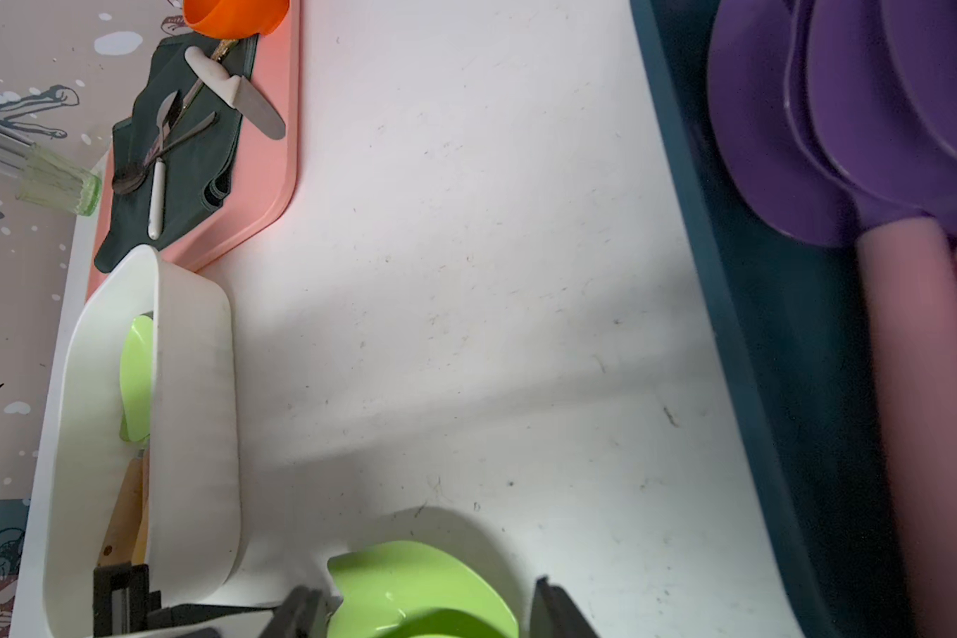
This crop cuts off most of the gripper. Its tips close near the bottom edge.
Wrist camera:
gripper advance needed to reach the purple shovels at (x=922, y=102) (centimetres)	6.6
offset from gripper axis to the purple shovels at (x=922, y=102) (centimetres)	right by 12.2, then up by 8.4
